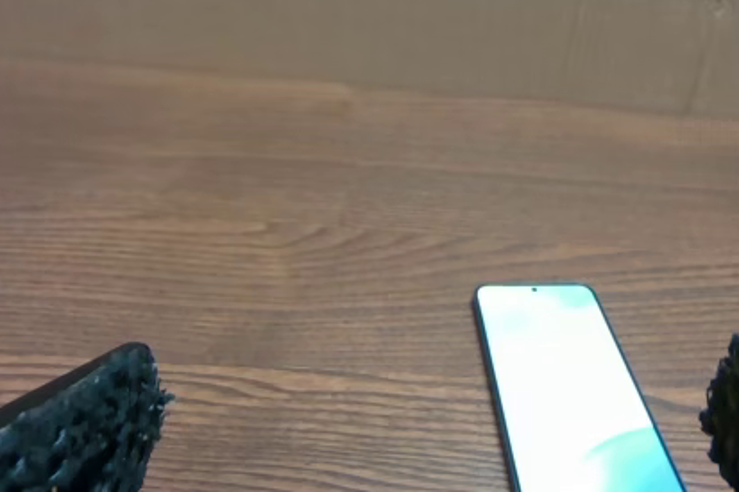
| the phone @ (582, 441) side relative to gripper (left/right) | right |
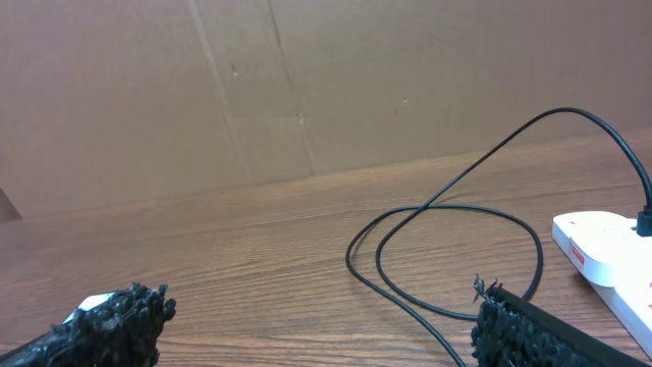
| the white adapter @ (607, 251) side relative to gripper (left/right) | right |
